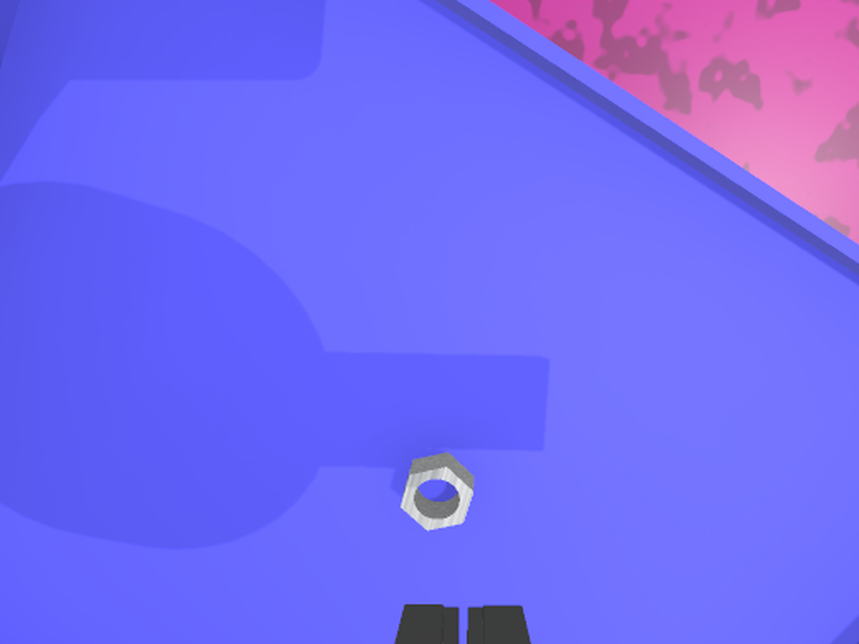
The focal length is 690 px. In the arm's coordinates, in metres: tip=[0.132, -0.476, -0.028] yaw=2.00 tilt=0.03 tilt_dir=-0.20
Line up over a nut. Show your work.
Nut: pixel (437, 509)
Spot straight below the gripper: (469, 464)
Offset right in the image ≈ -0.006 m
Offset up in the image ≈ -0.008 m
Image right, in the arm's axes = (cos(yaw), sin(yaw)) = (cos(2.00), sin(2.00)) = (-0.416, 0.909)
Image up, in the arm's axes = (-sin(yaw), cos(yaw)) = (-0.909, -0.416)
Move = offset right * image right + offset up * image up = -0.006 * (-0.416, 0.909) + (-0.008) * (-0.909, -0.416) = (0.010, -0.002) m
Goal = tip + move = (0.132, -0.476) + (0.010, -0.002) = (0.142, -0.478) m
Length of the move = sqrt(0.010^2 + (-0.002)^2) = 0.010 m
Lined up to begin with (within 0.02 m)? 0.010 < 0.02, so yes
